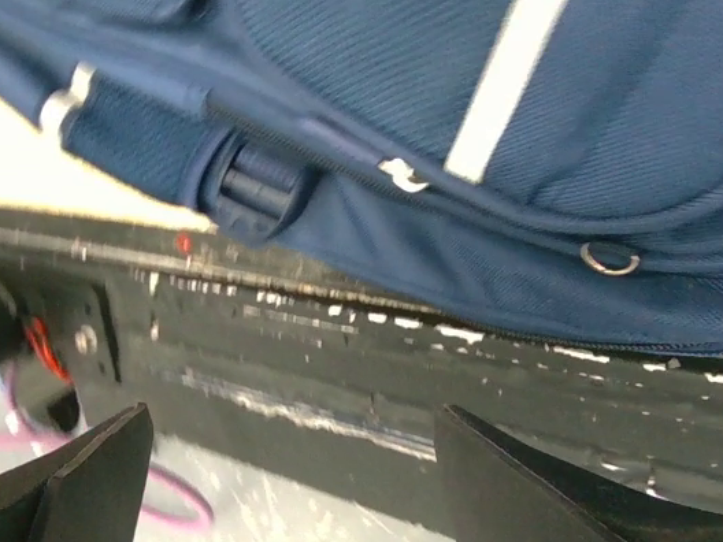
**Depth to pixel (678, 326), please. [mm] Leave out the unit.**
153

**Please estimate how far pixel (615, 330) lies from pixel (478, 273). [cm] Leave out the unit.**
4.3

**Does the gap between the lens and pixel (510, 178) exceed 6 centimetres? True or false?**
true

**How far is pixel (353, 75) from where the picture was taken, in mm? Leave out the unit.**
163

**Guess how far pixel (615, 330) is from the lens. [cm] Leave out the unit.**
16.5

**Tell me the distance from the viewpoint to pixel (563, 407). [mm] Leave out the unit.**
239

